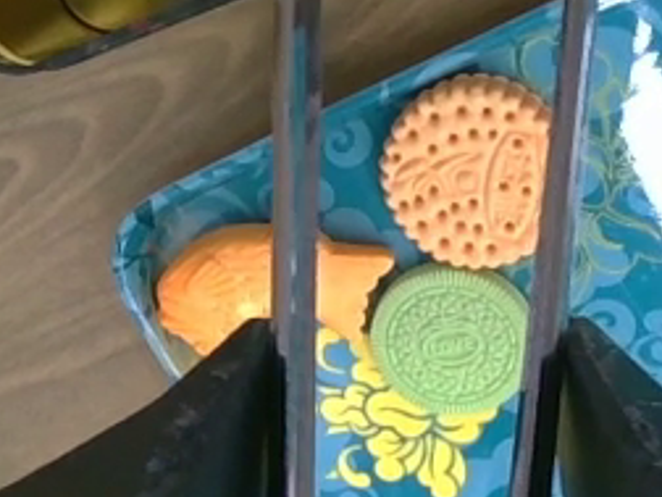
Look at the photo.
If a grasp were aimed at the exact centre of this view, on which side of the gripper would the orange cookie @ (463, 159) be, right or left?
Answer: right
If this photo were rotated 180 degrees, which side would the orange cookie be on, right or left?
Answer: left
